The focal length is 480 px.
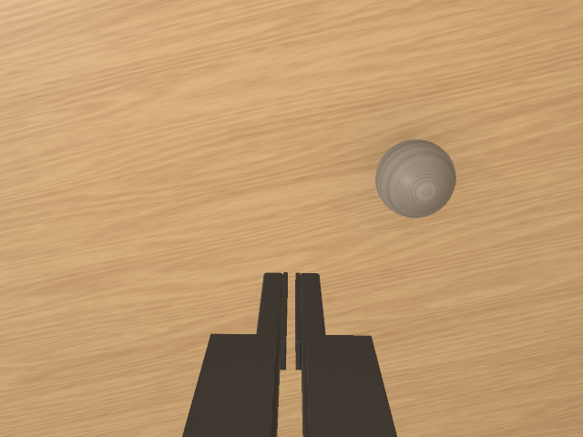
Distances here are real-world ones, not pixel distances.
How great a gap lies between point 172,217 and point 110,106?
65mm

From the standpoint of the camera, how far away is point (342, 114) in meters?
0.247

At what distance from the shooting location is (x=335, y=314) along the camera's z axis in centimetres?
29.4

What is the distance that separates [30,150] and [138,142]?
55mm

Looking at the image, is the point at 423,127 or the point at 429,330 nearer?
the point at 423,127

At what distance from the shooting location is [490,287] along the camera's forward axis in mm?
291

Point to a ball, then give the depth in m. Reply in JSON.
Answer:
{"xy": [415, 178], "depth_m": 0.222}

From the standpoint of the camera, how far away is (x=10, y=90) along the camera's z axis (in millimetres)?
235

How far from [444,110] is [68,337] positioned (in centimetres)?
25.1

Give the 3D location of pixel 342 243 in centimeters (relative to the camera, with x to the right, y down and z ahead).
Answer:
(2.9, 1.4, 27.5)

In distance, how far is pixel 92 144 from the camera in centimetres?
24.7

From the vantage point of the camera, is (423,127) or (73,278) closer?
(423,127)

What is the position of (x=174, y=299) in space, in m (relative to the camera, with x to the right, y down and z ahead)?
(-0.069, 0.048, 0.285)

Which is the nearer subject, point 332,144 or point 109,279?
point 332,144

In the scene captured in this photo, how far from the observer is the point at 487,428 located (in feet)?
1.099

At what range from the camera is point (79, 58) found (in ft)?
0.758

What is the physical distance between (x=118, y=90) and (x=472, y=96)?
6.96 inches

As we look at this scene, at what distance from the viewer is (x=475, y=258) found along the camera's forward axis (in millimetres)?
282
